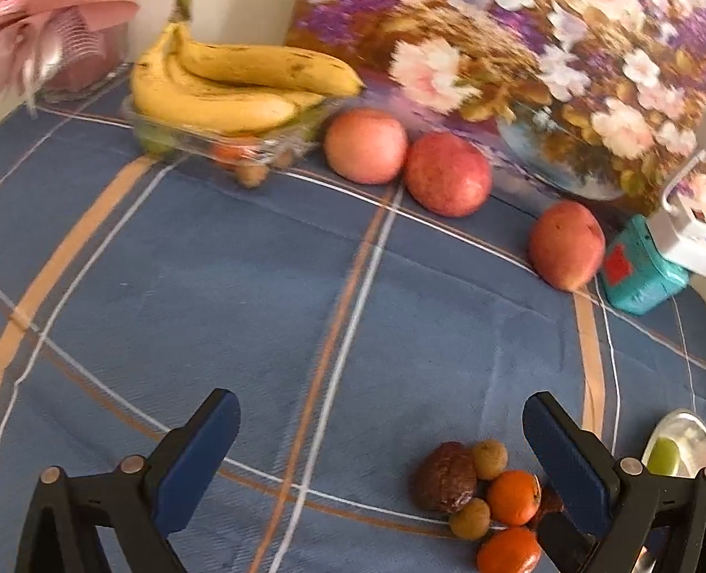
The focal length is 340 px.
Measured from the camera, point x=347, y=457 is seven inches away.
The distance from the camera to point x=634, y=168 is ten inches.
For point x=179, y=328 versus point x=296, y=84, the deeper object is point x=296, y=84.
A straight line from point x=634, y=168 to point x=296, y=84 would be thirteen inches long.
